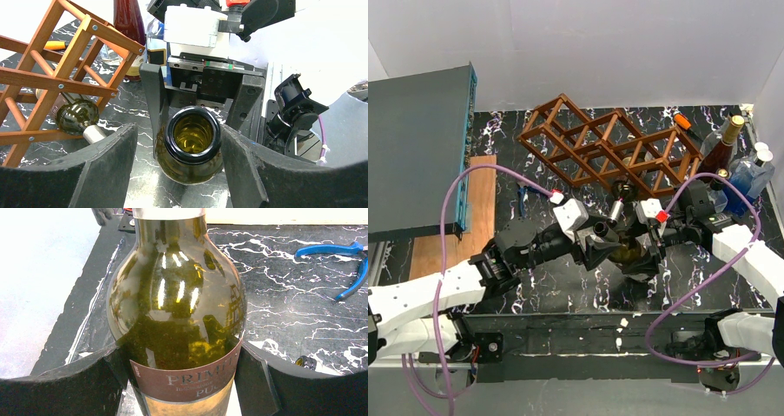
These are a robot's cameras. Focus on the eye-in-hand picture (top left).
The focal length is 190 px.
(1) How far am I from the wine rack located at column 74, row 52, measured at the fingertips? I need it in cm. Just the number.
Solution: 22.8
